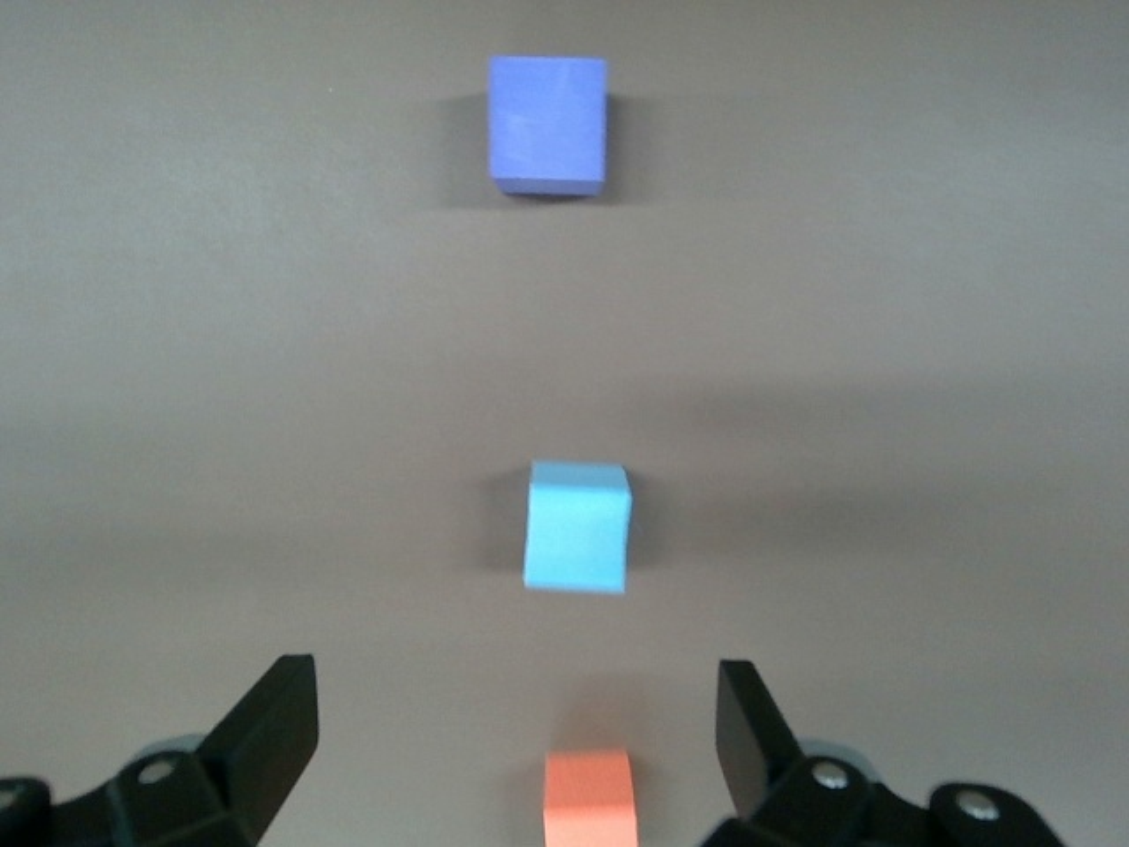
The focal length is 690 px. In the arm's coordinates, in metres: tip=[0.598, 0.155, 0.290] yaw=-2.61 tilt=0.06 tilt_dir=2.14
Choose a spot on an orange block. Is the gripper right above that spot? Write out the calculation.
Orange block: pixel (590, 794)
Spot straight below the gripper: (546, 440)
Offset right in the image ~ 0.025 m
Offset up in the image ~ -0.239 m
Image right, in the arm's axes = (cos(yaw), sin(yaw)) = (cos(-2.61), sin(-2.61)) = (-0.862, -0.507)
Image up, in the arm's axes = (-sin(yaw), cos(yaw)) = (0.507, -0.862)
Move = offset right * image right + offset up * image up = 0.025 * (-0.862, -0.507) + (-0.239) * (0.507, -0.862) = (-0.143, 0.193) m
Goal = tip + move = (0.598, 0.155) + (-0.143, 0.193) = (0.455, 0.348) m
Distance to move = sqrt((-0.143)**2 + 0.193**2) = 0.240 m
Lined up (within 0.02 m)? 0.240 >= 0.02, so no
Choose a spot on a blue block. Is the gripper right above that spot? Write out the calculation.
Blue block: pixel (547, 97)
Spot straight below the gripper: (546, 440)
Offset right in the image ~ 0.006 m
Offset up in the image ~ 0.193 m
Image right, in the arm's axes = (cos(yaw), sin(yaw)) = (cos(-2.61), sin(-2.61)) = (-0.862, -0.507)
Image up, in the arm's axes = (-sin(yaw), cos(yaw)) = (0.507, -0.862)
Move = offset right * image right + offset up * image up = 0.006 * (-0.862, -0.507) + 0.193 * (0.507, -0.862) = (0.093, -0.169) m
Goal = tip + move = (0.598, 0.155) + (0.093, -0.169) = (0.691, -0.014) m
Distance to move = sqrt(0.093**2 + (-0.169)**2) = 0.193 m
Lined up (within 0.02 m)? 0.193 >= 0.02, so no
